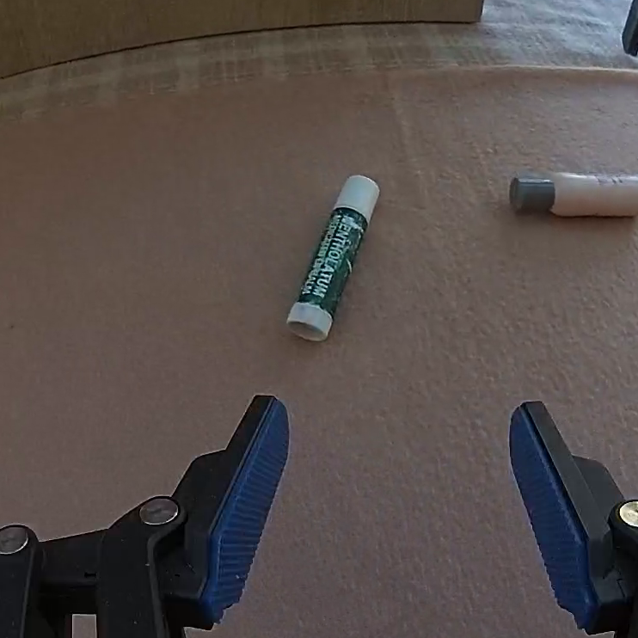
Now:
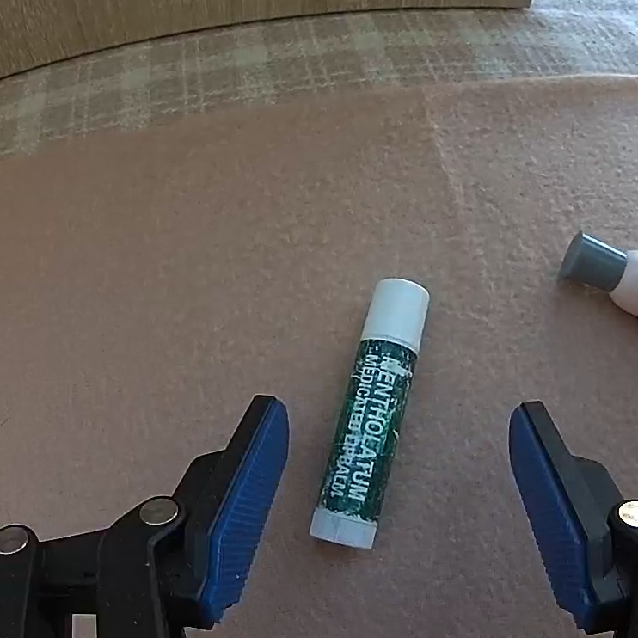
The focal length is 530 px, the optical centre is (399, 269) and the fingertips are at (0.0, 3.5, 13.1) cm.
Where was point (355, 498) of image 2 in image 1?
[317, 294]
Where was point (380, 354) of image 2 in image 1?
[343, 214]
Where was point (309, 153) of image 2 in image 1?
[308, 110]
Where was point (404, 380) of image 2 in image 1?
[357, 232]
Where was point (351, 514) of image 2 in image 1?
[312, 303]
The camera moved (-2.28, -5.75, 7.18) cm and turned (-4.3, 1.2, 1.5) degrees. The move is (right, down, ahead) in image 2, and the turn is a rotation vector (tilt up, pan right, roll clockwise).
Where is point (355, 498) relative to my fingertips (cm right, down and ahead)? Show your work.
In image 1: (317, 294)
Lens distortion: large, but it has little effect on this depth
Corrected for the turn = (317, 294) rotated by (4.3, -1.2, -1.5) degrees = (306, 257)
Disparity in y = 257 - 498 = -241 px
Pixels from centre = 257 - 269 = -12 px
Depth = (focal length * move down - pixels from centre * move ahead) / disparity = (530 * (-5.75) - (-12) * 7.18) / (-241) = (-3047.5 - (-86.16)) / (-241) = -2961.34 / (-241) = 12.3 cm
Right of the camera ~ -1.1 cm
Down from the camera ~ 5.7 cm
Offset = (right, down, depth) - fingertips = (-1.1, 5.7, 12.3) - (0.0, 3.5, 13.1) = (-1.1, 2.2, -0.8) cm
Would the fingertips close on that exact spot? no
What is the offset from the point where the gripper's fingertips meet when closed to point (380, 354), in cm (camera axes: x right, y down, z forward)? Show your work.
In image 1: (343, 214)
Lens distortion: small
Corrected for the turn = (343, 214) rotated by (4.3, -1.2, -1.5) degrees = (329, 175)
Disparity in y = 175 - 354 = -179 px
Pixels from centre = 175 - 269 = -94 px
Depth = (focal length * move down - pixels from centre * move ahead) / disparity = (530 * (-5.75) - (-94) * 7.18) / (-179) = (-3047.5 - (-674.92)) / (-179) = -2372.58 / (-179) = 13.3 cm
Right of the camera = (x - centre x) * depth / focal length = (380 - 399) * 13.3 / 530 = -0.5 cm
Down from the camera = (y - centre y) * depth / focal length = (354 - 269) * 13.3 / 530 = 2.1 cm
Offset = (right, down, depth) - fingertips = (-0.5, 2.1, 13.3) - (0.0, 3.5, 13.1) = (-0.5, -1.4, 0.2) cm
Would the fingertips close on that exact spot? maybe
